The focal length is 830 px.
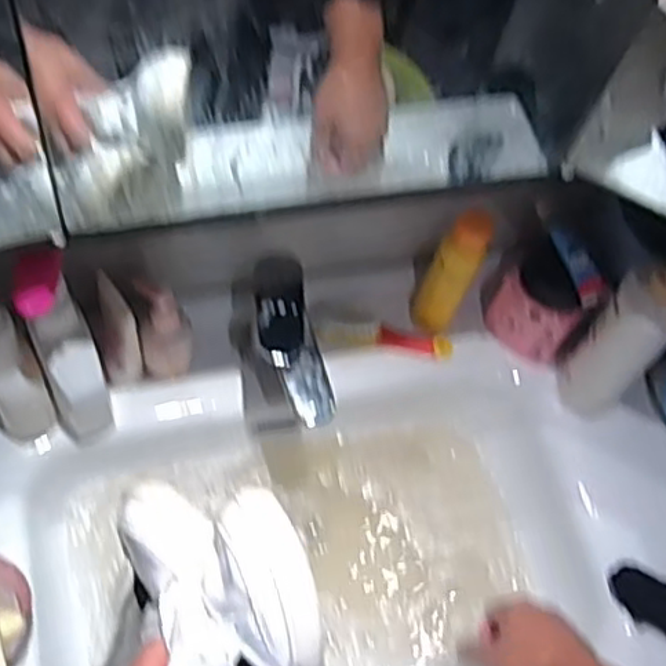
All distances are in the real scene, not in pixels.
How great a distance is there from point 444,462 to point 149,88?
0.514 m

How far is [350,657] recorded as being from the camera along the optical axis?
2.770 feet

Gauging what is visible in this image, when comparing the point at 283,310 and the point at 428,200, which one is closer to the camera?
the point at 283,310

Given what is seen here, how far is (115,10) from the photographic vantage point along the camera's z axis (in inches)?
36.61

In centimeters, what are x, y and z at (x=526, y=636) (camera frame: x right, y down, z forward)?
(16.3, 25.8, 71.0)

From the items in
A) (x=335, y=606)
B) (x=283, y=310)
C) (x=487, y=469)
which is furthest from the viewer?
(x=487, y=469)

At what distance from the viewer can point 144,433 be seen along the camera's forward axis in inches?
34.47

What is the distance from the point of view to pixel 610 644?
824 mm

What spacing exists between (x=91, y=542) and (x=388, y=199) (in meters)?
0.486

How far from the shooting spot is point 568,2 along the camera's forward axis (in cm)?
113.1

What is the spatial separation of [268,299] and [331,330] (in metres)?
0.179

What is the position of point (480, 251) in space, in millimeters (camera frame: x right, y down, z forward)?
(142, -78, 831)

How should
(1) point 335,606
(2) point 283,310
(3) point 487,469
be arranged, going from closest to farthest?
(2) point 283,310 → (1) point 335,606 → (3) point 487,469

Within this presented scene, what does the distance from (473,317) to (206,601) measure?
51.5 cm

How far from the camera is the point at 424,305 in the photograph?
0.929 metres

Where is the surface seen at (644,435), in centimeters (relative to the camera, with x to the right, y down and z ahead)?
(32.8, 11.0, 91.1)

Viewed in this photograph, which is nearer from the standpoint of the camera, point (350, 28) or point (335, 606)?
point (335, 606)

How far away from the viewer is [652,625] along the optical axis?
81.3cm

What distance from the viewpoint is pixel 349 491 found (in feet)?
3.053

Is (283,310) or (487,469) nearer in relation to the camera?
(283,310)

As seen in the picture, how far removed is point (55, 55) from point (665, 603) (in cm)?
81.0

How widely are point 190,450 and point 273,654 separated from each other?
14.96 inches

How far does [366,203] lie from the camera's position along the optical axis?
882mm
